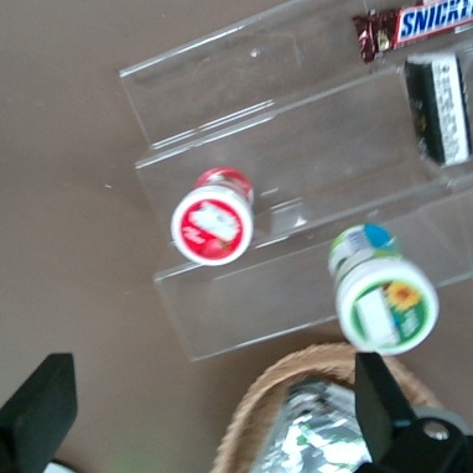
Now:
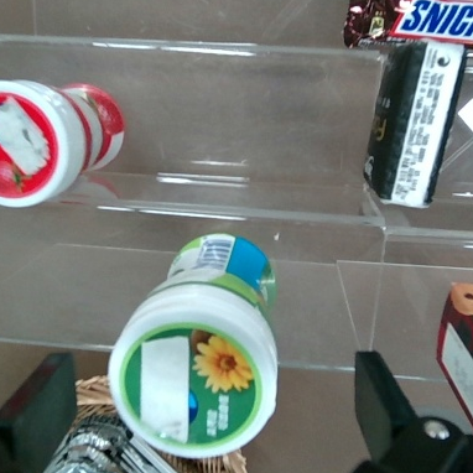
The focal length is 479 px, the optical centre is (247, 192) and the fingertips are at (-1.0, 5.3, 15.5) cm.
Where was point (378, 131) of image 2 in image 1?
[419, 124]
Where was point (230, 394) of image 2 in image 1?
[411, 309]
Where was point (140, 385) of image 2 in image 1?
[365, 323]
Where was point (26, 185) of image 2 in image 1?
[231, 246]
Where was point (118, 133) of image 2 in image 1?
[249, 190]
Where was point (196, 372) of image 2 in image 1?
[389, 305]
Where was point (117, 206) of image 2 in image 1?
[278, 237]
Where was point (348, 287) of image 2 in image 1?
[441, 226]
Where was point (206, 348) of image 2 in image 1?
[389, 291]
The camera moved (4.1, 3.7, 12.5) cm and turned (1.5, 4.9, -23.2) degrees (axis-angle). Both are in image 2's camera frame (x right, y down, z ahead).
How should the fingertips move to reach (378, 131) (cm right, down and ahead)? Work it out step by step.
In image 1: (419, 124)
Lens distortion: small
Corrected for the turn = (419, 124) rotated by (-1.5, -4.9, 23.2) degrees = (385, 201)
Shift in y = 201 - 131 = 70 px
Pixels from centre = 201 - 192 = 9 px
Depth = (focal length * move down - pixels from centre * move ahead) / shift = (479 * 3.7 - 9 * 12.5) / 70 = (1772.3 - 112.5) / 70 = 1659.8 / 70 = 23.7 cm
Right of the camera = (x - centre x) * depth / focal length = (378 - 247) * 23.7 / 479 = 6.5 cm
Down from the camera = (y - centre y) * depth / focal length = (131 - 192) * 23.7 / 479 = -3.0 cm
From the fingertips = (right, down, depth) - fingertips = (6.5, -3.0, 23.7) - (-1.0, 5.3, 15.5) = (7.5, -8.3, 8.2) cm
Between the fingers? no
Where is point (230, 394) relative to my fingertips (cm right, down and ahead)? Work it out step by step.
In image 1: (411, 309)
Lens distortion: small
Corrected for the turn = (411, 309) rotated by (-1.5, -4.9, 23.2) degrees = (308, 366)
Shift in x = 308 - 230 = 78 px
Pixels from centre = 308 - 247 = 61 px
Depth = (focal length * move right - pixels from centre * move ahead) / shift = (479 * 4.1 - 61 * 12.5) / 78 = (1963.9 - 762.5) / 78 = 1201.4 / 78 = 15.4 cm
Right of the camera = (x - centre x) * depth / focal length = (230 - 247) * 15.4 / 479 = -0.5 cm
Down from the camera = (y - centre y) * depth / focal length = (394 - 192) * 15.4 / 479 = 6.5 cm
From the fingertips = (right, down, depth) - fingertips = (-0.5, 6.5, 15.4) - (-1.0, 5.3, 15.5) = (0.5, 1.2, -0.1) cm
Between the fingers? maybe
